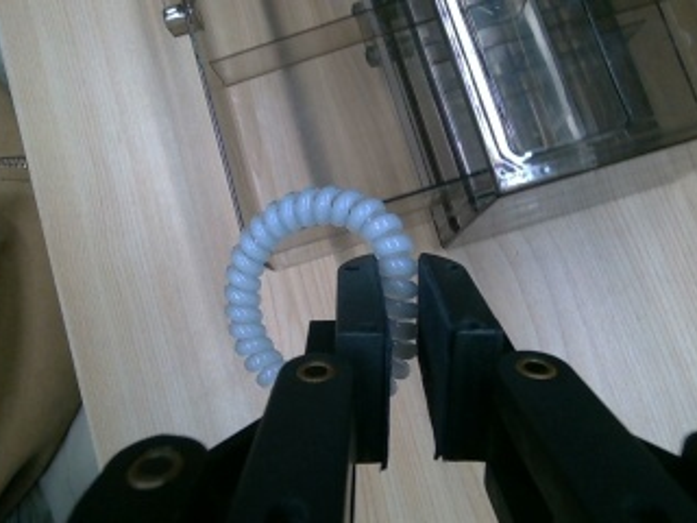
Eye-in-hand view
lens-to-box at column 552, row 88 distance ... 6 inches.
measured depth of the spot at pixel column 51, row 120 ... 10 inches.
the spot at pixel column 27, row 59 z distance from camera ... 11 inches.
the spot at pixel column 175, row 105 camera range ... 10 inches.
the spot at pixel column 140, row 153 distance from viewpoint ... 10 inches.
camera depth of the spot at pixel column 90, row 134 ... 10 inches.
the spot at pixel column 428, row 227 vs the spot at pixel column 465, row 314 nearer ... The spot at pixel column 465, row 314.
